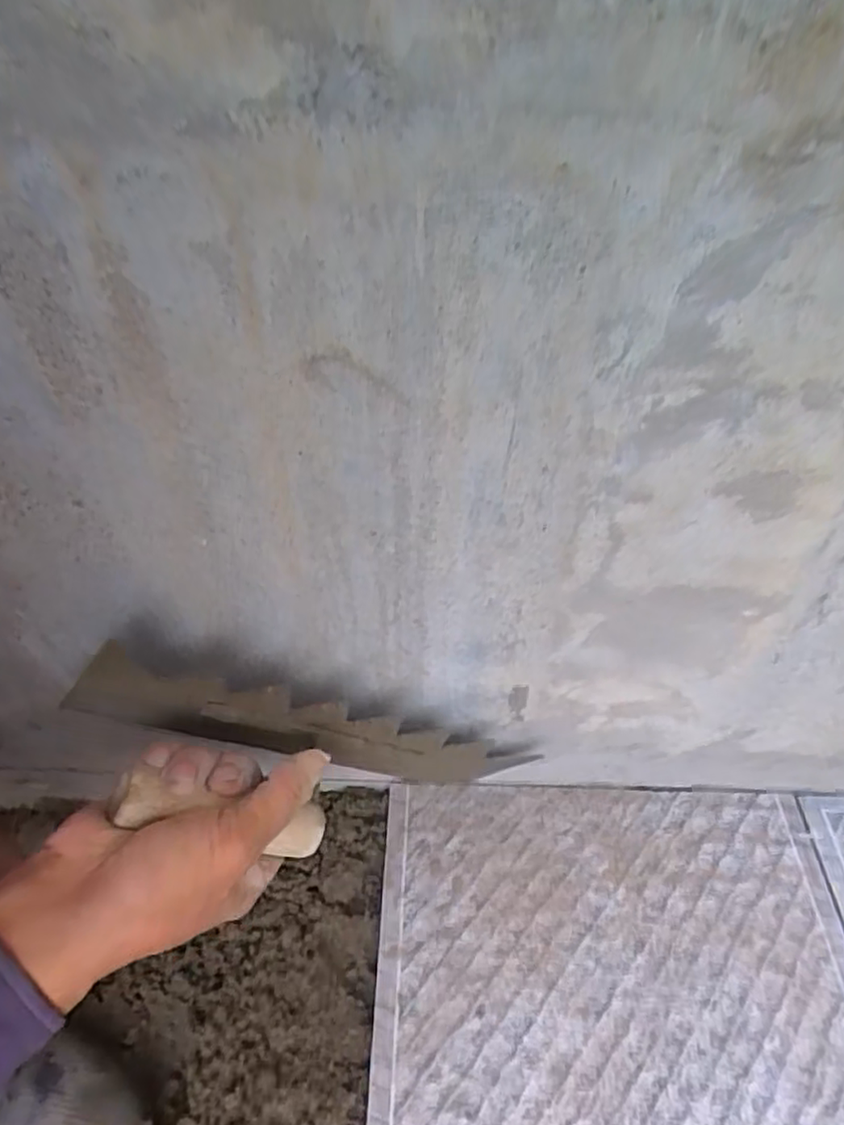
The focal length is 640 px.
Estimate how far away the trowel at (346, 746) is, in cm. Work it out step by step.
Edge pixels: (101, 646), (535, 761)
Physical size ~ 26.2 cm
Size in the image = sqrt((535 - 101)**2 + (761 - 646)**2) = 449 px
Depth = focal length * physical size / size in the image = 640 * 26.2 / 449 = 37.3 cm
